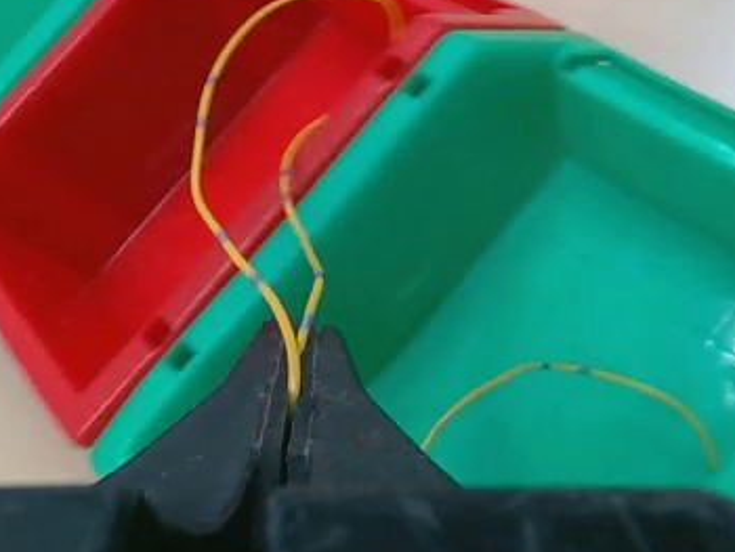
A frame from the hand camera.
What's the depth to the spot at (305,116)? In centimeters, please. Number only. 30.8
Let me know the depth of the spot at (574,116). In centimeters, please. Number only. 23.7
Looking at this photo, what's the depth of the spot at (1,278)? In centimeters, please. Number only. 23.2
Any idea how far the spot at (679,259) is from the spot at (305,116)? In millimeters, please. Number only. 144
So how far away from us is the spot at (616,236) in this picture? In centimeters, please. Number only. 24.6
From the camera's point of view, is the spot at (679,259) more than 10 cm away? yes
